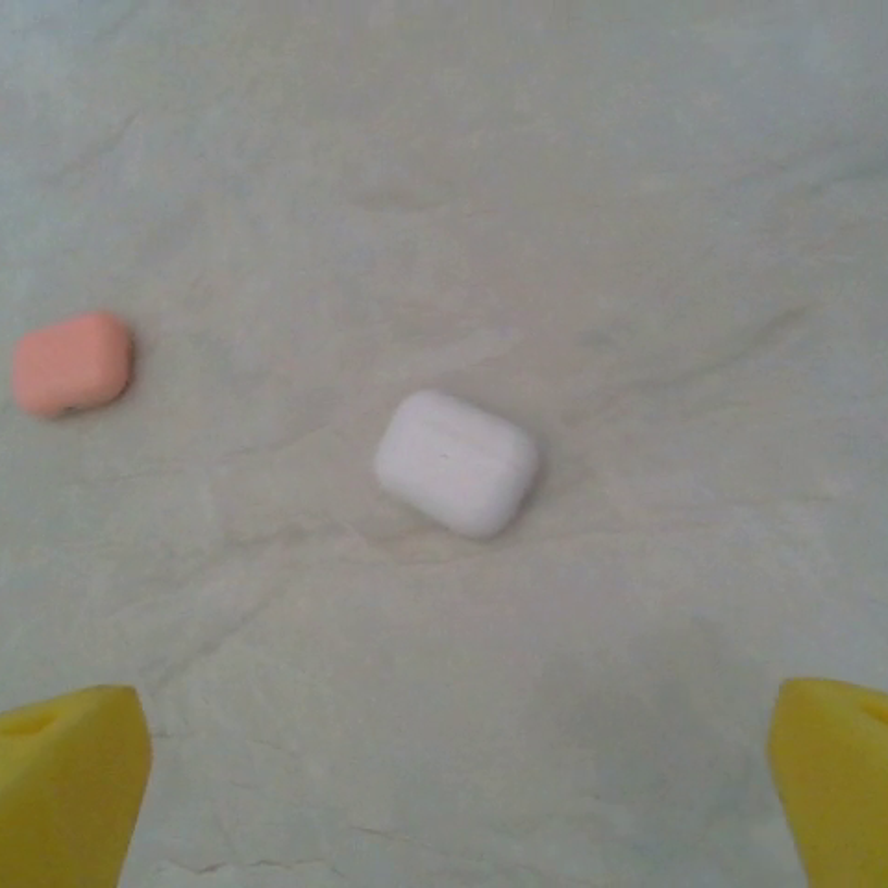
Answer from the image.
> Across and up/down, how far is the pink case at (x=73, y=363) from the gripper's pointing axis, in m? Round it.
left: 0.17 metres; down: 0.04 metres
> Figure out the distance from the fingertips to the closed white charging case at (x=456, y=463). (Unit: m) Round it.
0.17 metres
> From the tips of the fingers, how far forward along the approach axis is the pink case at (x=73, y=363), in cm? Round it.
25 centimetres
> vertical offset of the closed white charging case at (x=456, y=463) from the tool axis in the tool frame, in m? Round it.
down: 0.05 metres
